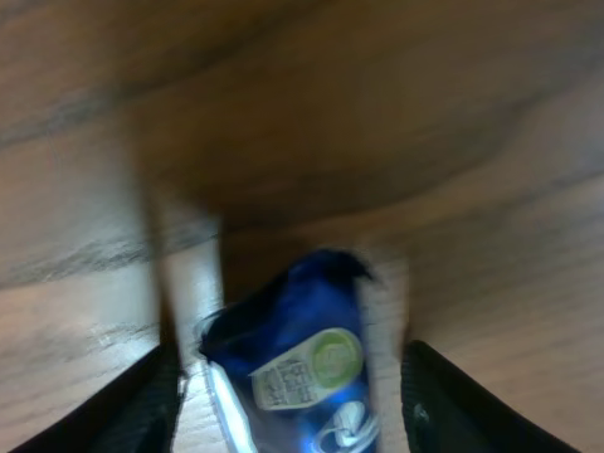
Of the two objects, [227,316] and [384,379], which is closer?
[227,316]

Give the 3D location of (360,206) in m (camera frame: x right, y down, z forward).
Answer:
(0.012, -0.004, 0.083)

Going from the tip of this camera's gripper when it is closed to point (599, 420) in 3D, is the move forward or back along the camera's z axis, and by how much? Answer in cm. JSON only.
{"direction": "forward", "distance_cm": 2.3}

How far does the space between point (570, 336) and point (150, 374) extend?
99mm

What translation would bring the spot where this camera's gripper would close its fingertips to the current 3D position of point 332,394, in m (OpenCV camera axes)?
(0.010, -0.004, -0.022)

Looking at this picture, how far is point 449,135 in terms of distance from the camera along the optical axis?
79 mm

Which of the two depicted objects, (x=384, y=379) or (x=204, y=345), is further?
(x=384, y=379)

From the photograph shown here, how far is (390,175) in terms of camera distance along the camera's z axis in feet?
0.266

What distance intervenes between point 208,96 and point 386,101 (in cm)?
3.2

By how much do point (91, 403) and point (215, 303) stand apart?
0.106ft

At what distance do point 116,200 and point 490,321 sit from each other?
0.290 feet

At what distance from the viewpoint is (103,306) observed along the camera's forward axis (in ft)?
0.290

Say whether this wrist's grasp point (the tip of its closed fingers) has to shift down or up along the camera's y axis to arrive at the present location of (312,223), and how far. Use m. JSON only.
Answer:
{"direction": "up", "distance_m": 0.035}

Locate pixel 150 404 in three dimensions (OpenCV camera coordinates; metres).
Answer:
(-0.028, 0.033, 0.074)

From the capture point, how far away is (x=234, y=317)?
7.5cm

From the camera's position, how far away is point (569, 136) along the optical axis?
0.081 meters

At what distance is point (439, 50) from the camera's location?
2.85 inches

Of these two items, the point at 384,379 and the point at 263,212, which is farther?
the point at 384,379

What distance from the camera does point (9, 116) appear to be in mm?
70

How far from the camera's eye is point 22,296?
8.6 cm

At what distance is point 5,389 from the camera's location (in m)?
0.096

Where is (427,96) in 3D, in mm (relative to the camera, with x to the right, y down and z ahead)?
(23, -24, 75)

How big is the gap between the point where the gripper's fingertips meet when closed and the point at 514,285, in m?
0.057
